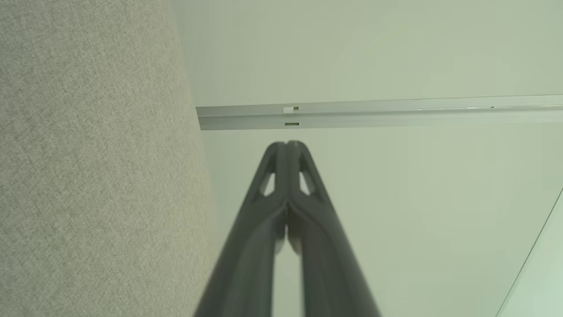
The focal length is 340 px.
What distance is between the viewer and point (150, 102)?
1.023 feet

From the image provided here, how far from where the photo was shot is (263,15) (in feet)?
2.218

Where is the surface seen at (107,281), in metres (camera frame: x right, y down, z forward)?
(-0.125, 0.088, 0.244)

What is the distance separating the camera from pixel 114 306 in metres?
0.253

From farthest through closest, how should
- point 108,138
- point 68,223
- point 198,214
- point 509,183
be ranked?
point 509,183 > point 198,214 > point 108,138 > point 68,223

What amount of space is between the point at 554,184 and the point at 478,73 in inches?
18.40

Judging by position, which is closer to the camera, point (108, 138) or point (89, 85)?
point (89, 85)

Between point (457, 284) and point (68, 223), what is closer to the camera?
point (68, 223)

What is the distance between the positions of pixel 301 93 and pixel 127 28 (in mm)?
544

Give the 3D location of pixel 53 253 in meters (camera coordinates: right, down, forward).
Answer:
(-0.132, 0.055, 0.194)

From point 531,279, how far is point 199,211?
4.283 feet

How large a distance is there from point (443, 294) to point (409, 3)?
1068 millimetres

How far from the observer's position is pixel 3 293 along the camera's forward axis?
16.3 centimetres

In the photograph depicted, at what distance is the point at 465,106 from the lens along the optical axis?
803 millimetres

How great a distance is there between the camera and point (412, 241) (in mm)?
1103

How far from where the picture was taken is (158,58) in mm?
331

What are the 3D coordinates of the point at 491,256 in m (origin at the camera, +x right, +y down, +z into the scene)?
(0.696, 0.326, 1.139)

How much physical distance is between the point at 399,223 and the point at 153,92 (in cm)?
91.8

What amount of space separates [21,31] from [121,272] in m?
0.182

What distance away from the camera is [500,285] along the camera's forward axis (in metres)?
1.228

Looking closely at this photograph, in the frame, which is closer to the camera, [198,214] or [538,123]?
[198,214]

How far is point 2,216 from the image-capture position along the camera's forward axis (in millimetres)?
161

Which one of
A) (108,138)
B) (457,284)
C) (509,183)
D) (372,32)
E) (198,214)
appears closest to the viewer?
(108,138)
